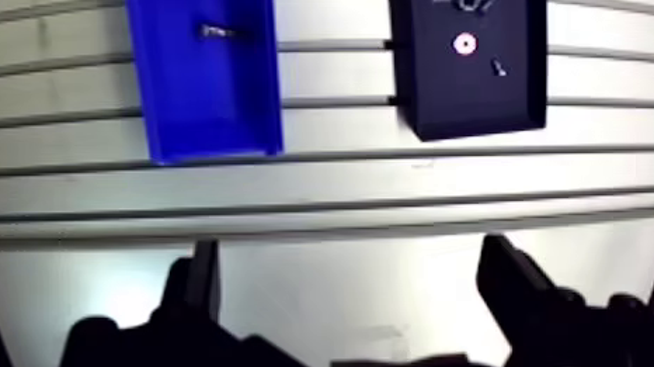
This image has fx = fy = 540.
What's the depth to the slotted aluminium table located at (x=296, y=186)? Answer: Relative to the camera, the slotted aluminium table located at (x=296, y=186) sits at a depth of 19.5 in.
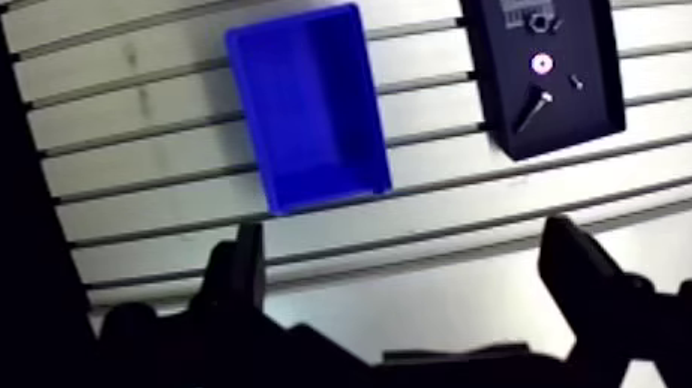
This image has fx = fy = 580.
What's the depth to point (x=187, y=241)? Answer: Relative to the camera, point (x=187, y=241) sits at a depth of 21.6 in.
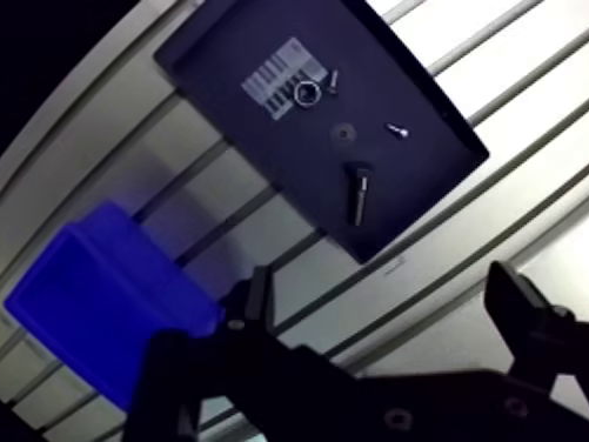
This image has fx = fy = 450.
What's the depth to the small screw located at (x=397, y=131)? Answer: Relative to the camera, the small screw located at (x=397, y=131) sits at a depth of 12.2 in.
